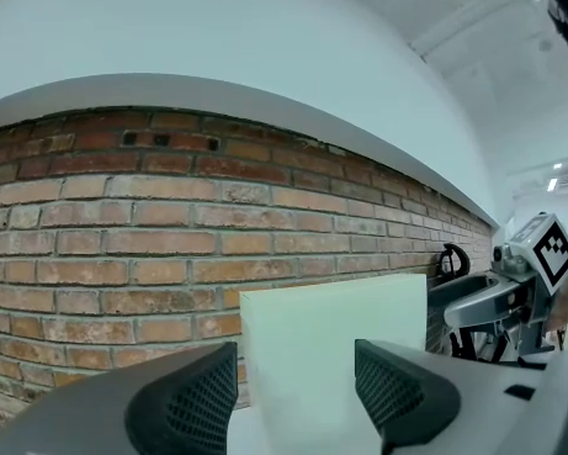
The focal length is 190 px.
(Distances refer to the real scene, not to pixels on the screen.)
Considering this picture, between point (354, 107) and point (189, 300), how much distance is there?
61.0 centimetres

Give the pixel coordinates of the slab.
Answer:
[332, 329]

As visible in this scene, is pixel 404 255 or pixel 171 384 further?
pixel 404 255

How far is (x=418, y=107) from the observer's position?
26.98 inches

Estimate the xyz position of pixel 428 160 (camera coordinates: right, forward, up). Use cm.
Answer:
(54.3, 59.3, 27.5)

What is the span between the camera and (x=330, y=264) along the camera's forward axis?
0.488 metres

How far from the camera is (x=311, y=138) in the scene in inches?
21.52

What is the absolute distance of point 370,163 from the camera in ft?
2.106

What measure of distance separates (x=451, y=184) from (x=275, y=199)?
0.838 m

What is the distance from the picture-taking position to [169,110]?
39.7cm

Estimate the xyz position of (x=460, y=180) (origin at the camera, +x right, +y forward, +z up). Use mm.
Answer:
(941, 768, 292)

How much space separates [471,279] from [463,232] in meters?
1.311

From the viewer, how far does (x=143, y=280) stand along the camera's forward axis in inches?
12.37

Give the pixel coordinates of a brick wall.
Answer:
(93, 227)

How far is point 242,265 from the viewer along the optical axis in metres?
0.397

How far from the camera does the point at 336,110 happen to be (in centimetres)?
41.3

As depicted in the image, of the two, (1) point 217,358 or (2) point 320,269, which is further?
(2) point 320,269

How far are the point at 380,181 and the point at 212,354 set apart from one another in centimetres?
73.4

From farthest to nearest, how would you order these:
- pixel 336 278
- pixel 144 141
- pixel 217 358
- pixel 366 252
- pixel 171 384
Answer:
1. pixel 366 252
2. pixel 336 278
3. pixel 144 141
4. pixel 217 358
5. pixel 171 384
